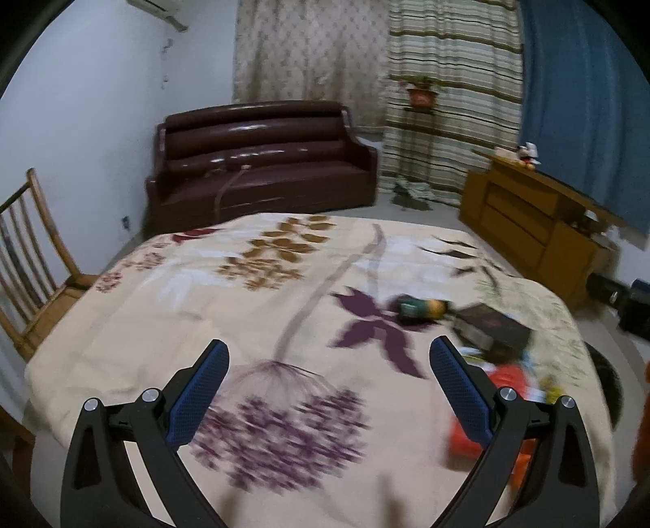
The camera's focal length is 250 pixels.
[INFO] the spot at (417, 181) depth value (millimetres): 2275
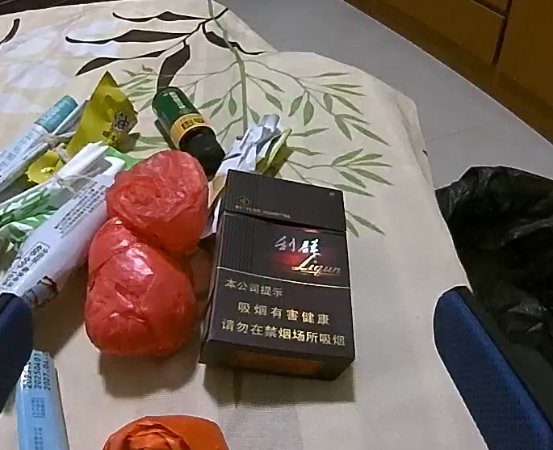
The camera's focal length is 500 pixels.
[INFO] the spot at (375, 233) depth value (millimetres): 248
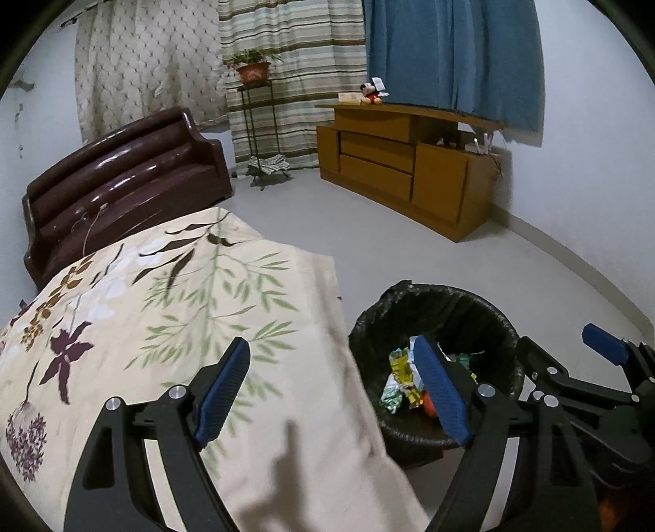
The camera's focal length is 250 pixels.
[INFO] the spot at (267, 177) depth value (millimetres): 2304
